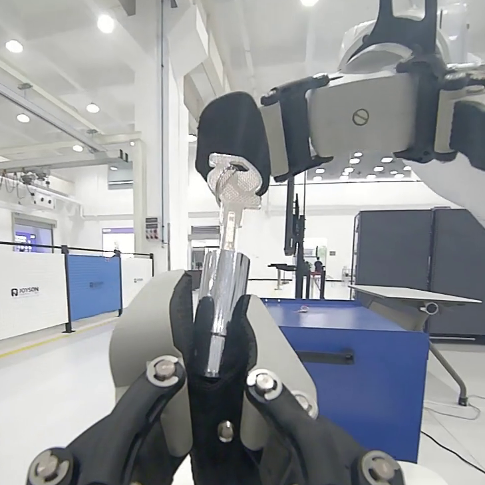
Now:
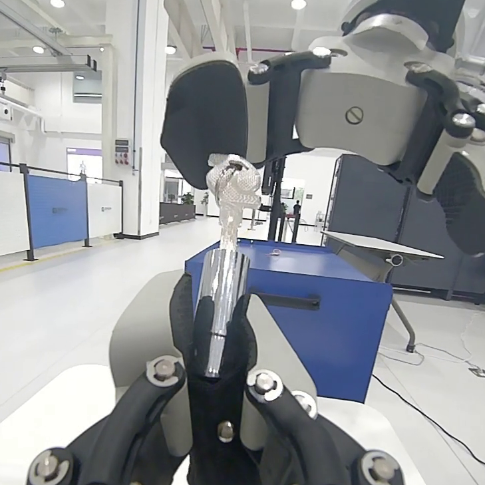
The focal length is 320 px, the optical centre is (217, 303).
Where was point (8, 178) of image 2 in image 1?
[50, 259]
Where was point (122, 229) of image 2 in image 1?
hidden
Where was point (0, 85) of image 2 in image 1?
[45, 180]
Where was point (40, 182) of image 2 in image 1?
[78, 260]
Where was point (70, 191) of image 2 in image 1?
[106, 266]
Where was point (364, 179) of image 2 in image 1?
[386, 230]
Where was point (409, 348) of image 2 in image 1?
[461, 402]
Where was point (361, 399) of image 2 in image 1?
[413, 459]
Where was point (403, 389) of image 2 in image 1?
[461, 447]
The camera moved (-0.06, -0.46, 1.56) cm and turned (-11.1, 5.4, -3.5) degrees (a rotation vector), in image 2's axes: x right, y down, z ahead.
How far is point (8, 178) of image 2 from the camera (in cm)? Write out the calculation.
Same point in image 1: (50, 259)
Lens distortion: too large to triangulate
Depth: about 356.1 cm
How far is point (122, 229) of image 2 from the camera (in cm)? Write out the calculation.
Same point in image 1: hidden, so can't triangulate
Depth: about 630.8 cm
